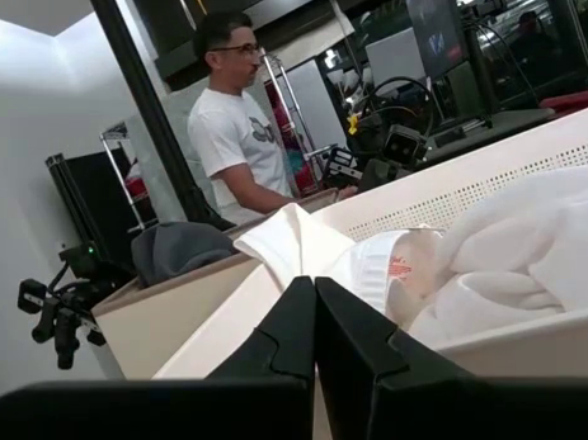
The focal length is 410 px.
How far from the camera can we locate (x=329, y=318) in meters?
0.08

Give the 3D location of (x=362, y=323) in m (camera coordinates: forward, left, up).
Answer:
(0.077, -0.013, -0.019)

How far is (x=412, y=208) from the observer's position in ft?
1.08

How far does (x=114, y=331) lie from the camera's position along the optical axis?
372mm

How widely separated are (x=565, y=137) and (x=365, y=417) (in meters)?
0.32

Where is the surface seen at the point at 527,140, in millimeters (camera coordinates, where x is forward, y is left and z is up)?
(313, -174, 60)

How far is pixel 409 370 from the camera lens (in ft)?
0.20

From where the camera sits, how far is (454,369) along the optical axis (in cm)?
6.2

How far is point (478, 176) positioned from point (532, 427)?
313mm

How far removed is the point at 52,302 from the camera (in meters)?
0.76

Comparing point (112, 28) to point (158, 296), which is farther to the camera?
point (112, 28)

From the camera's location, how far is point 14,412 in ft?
0.11

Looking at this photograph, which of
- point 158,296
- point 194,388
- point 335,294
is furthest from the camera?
point 158,296

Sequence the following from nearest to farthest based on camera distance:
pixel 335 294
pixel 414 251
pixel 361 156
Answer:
pixel 335 294, pixel 414 251, pixel 361 156

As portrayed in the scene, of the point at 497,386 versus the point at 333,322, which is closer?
the point at 497,386

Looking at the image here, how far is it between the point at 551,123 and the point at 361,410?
1.046ft

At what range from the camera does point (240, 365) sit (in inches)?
2.41

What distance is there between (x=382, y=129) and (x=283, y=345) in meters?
0.59

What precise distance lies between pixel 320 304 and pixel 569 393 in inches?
2.26

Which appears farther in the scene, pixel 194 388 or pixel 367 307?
pixel 367 307

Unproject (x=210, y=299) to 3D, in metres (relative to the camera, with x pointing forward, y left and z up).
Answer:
(0.351, 0.072, -0.069)

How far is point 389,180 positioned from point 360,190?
0.134 ft

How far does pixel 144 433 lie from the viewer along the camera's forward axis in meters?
0.04
